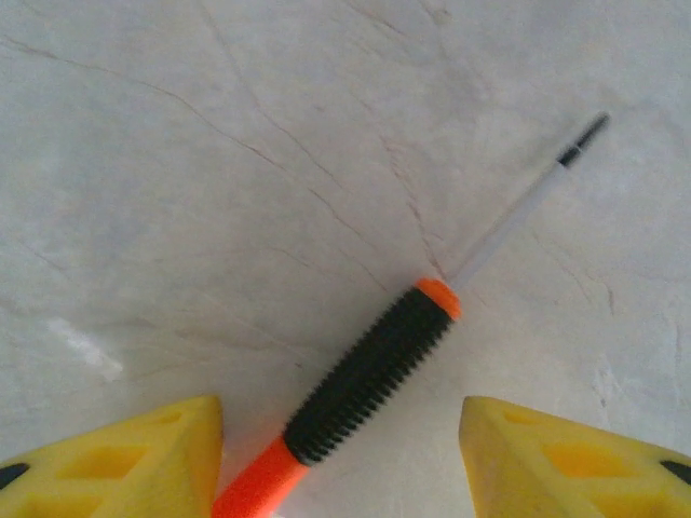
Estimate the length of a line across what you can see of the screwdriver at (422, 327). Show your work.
True size ≈ 1.3 cm
Endpoints: (394, 302), (438, 341)
Apparent size = √((438 - 394)² + (341 - 302)²) = 59 px
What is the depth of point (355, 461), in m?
0.101
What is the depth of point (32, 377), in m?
0.086
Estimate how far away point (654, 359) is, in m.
0.108
